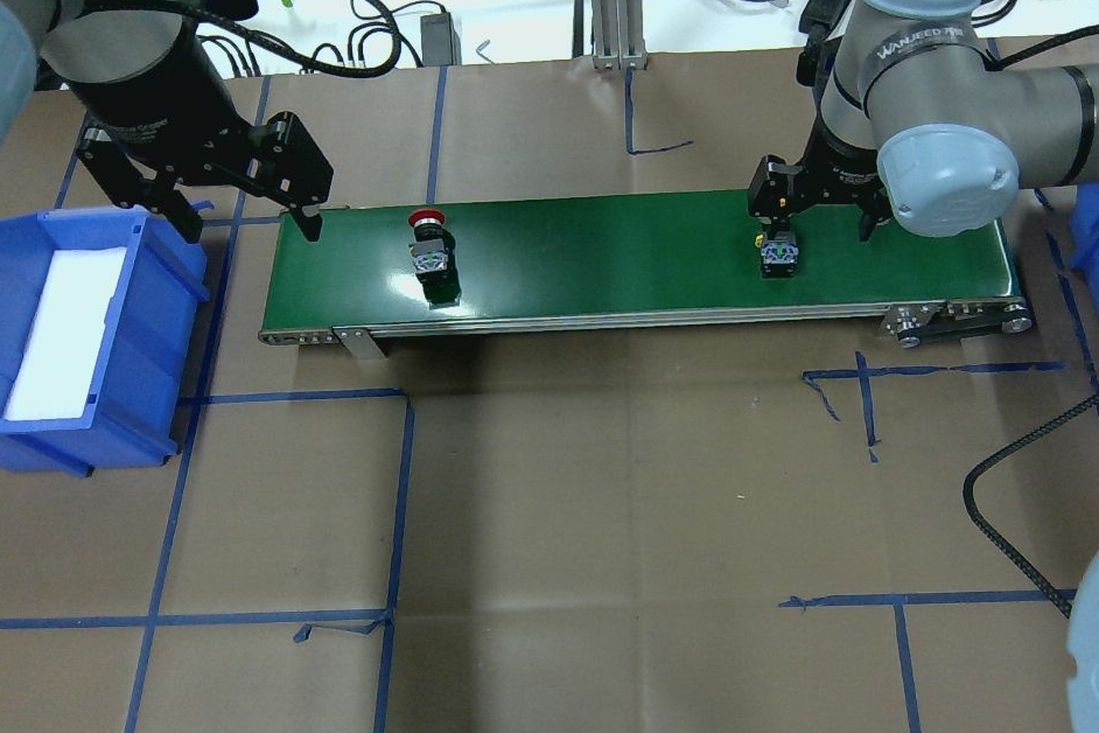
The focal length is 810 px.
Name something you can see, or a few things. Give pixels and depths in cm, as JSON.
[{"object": "aluminium frame post", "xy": [617, 11], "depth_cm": 98.7}, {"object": "black power adapter", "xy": [441, 44], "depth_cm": 120.9}]
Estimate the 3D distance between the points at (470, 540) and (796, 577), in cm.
32.5
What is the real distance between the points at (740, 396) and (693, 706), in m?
0.317
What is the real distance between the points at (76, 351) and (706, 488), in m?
0.708
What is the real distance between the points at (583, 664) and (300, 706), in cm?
26.9
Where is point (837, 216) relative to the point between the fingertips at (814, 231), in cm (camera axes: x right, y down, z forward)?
3.8, -2.8, 5.8
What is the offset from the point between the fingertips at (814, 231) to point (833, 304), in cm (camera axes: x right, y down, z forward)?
2.5, 6.9, 2.4
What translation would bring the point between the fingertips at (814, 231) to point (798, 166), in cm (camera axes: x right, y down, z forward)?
-3.6, -4.0, -9.0
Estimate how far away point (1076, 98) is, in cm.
49.2
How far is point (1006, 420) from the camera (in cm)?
84.4
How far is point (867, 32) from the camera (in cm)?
54.3
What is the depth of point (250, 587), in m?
0.812
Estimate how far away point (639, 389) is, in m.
0.879
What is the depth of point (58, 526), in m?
0.856
